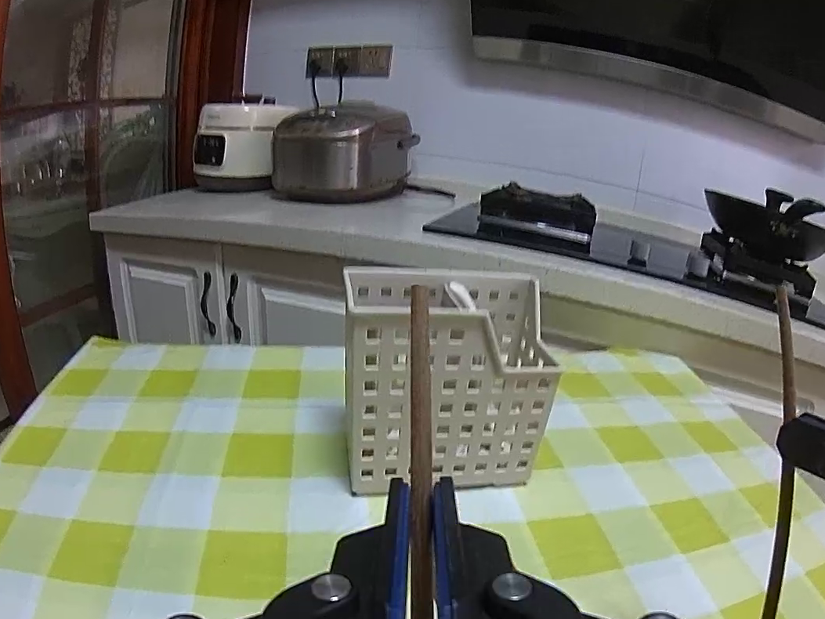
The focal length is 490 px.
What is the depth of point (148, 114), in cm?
109.4
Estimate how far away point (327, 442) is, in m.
0.403
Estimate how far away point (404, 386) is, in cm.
30.7
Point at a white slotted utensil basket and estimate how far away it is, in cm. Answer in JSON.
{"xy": [495, 378], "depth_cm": 31.5}
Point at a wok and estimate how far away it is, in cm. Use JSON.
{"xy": [774, 233], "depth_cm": 65.5}
